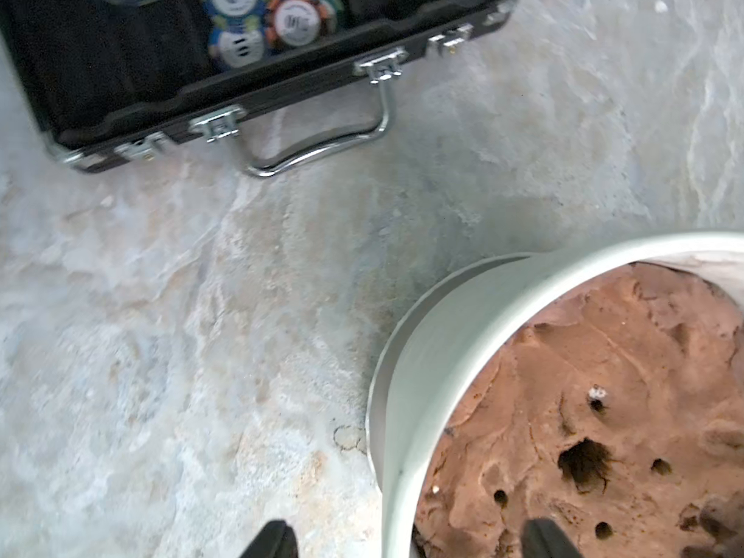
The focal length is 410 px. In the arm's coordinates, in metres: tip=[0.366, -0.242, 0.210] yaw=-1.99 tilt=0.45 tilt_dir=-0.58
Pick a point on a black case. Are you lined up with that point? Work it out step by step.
Black case: pixel (86, 95)
Spot straight below the gripper: (406, 494)
Error right in the picture ≈ -0.186 m
Error up in the picture ≈ 0.170 m
Picture right, in the arm's axes = (cos(yaw), sin(yaw)) = (cos(-1.99), sin(-1.99)) = (-0.407, -0.913)
Picture up, in the arm's axes = (-sin(yaw), cos(yaw)) = (0.913, -0.407)
Move = error right × picture right + error up × picture up = -0.186 × (-0.407, -0.913) + 0.170 × (0.913, -0.407) = (0.231, 0.101) m
New position = tip + move = (0.366, -0.242) + (0.231, 0.101) = (0.597, -0.141) m
Length of the move = √(0.231² + 0.101²) = 0.252 m
Lined up (within 0.02 m)? 0.252 ≥ 0.02, so no
